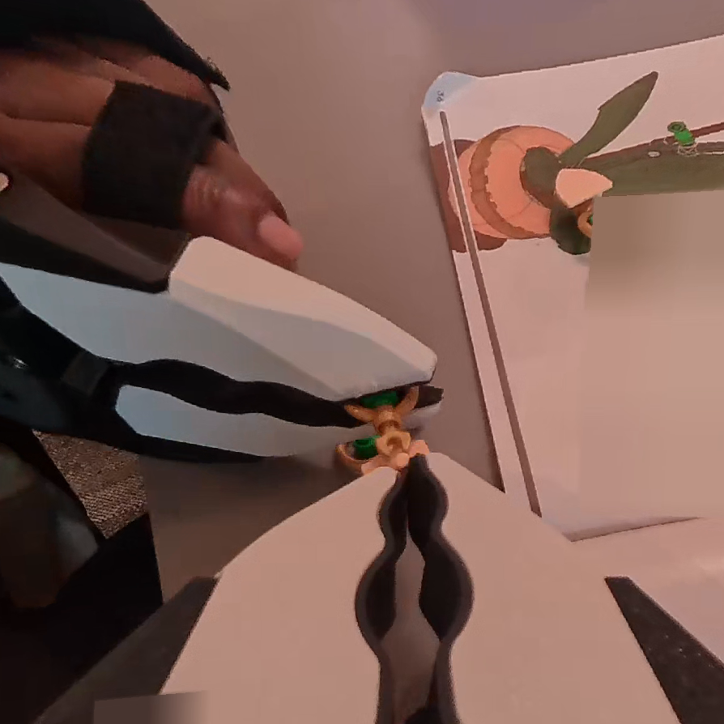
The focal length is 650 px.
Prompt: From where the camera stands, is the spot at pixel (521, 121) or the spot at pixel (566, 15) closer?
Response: the spot at pixel (521, 121)

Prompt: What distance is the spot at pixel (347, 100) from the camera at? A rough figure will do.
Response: 31 cm

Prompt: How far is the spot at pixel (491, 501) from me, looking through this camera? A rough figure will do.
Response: 11 cm

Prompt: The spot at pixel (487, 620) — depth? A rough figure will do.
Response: 8 cm

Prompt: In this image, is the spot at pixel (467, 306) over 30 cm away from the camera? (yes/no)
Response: no

